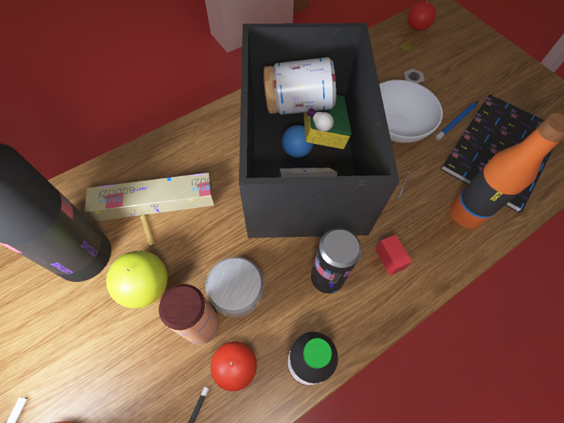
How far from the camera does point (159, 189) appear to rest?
60.2 cm

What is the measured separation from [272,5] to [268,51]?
1.67 m

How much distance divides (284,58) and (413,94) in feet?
0.87

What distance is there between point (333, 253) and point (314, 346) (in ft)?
0.37

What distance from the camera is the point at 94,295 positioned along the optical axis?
557mm

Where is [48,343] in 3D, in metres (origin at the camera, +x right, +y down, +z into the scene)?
(-0.333, 0.189, 0.524)

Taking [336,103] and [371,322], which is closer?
[371,322]

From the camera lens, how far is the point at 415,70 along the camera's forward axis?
29.79 inches

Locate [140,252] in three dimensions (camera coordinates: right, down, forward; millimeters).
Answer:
(-201, 59, 522)

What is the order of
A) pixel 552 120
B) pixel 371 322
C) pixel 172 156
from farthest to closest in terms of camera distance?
pixel 172 156 → pixel 371 322 → pixel 552 120

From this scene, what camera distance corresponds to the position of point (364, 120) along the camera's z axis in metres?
0.58

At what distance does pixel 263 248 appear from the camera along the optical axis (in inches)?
23.44

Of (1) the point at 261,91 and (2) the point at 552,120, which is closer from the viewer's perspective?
(2) the point at 552,120

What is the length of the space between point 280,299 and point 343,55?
0.43m

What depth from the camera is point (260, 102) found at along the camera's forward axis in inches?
28.81

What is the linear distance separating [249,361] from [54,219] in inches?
11.65

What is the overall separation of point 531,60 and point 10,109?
7.365 feet

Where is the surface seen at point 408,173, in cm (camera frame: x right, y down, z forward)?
(22.9, -7.0, 66.4)

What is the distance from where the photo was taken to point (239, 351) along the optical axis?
0.47 meters

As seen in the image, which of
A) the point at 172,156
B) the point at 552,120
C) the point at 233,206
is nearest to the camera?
the point at 552,120

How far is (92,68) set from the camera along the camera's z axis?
204.4 cm

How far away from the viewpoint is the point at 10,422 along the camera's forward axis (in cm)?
47.1

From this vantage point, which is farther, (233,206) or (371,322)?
(233,206)
